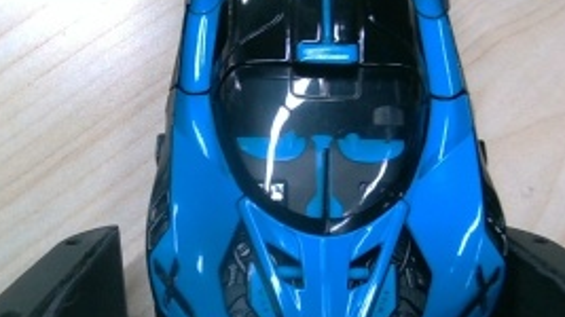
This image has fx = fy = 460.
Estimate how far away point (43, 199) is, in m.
0.115
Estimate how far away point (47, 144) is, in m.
0.121
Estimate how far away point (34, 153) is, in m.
0.120
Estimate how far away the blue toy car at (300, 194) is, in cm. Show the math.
Actual span ≈ 6.1 cm
Endpoints: (153, 194), (494, 194)
Apparent span = 494 - 153 = 341 px
Distance = focal length * actual span / apparent span = 460 * 6.1 / 341 = 8.2 cm
